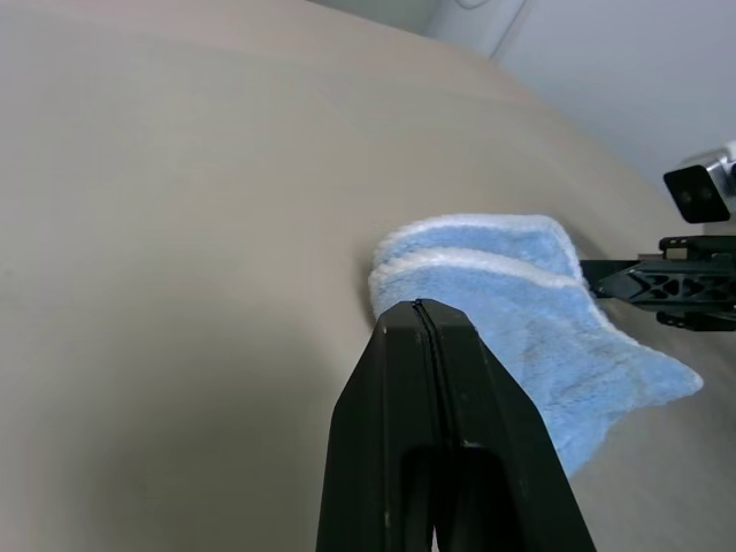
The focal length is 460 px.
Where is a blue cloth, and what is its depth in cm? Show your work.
Pixel: (507, 269)
Endpoints: (413, 224), (634, 408)
Span in pixels = √((634 − 413)² + (408 − 224)²) = 288 px
True span ≈ 12.8 cm
Distance from the camera = focal length × true span ÷ span in pixels = 460 × 12.8 ÷ 288 = 20.4 cm
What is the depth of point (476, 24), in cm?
88.8
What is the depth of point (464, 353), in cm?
7.1
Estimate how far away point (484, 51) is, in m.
0.890
